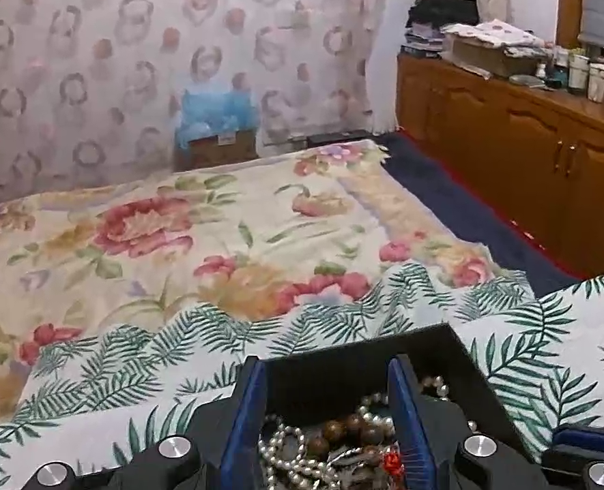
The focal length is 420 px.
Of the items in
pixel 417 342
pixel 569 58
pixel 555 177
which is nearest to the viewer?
pixel 417 342

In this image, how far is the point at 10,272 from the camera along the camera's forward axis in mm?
832

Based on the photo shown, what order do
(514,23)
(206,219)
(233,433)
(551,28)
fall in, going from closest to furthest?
(233,433)
(206,219)
(551,28)
(514,23)

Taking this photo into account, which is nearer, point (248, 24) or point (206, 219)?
point (206, 219)

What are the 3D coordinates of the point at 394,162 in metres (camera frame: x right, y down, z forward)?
(0.291, -0.265, 1.300)

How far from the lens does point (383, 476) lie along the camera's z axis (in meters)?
0.189

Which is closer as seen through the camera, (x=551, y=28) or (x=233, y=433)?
(x=233, y=433)

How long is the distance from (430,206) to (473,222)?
13.1 centimetres

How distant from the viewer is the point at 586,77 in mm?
1326

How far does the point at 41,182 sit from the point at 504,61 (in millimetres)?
2130

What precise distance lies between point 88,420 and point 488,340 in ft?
0.974

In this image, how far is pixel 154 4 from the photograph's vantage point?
1.574m

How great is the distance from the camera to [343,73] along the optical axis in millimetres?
1995

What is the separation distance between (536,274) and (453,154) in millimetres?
1168

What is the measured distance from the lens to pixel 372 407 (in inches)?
9.81

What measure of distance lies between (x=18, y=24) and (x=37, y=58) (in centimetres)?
20.4

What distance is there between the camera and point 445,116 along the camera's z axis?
1831 millimetres

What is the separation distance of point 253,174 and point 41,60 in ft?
4.025

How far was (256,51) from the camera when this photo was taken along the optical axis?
1848mm

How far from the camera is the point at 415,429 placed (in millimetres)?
89

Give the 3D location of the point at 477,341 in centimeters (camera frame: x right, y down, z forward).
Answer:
(13.1, 7.2, 29.0)

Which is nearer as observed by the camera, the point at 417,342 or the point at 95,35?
the point at 417,342

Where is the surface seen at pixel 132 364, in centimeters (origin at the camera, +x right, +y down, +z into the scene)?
(-26.5, 18.2, 59.3)
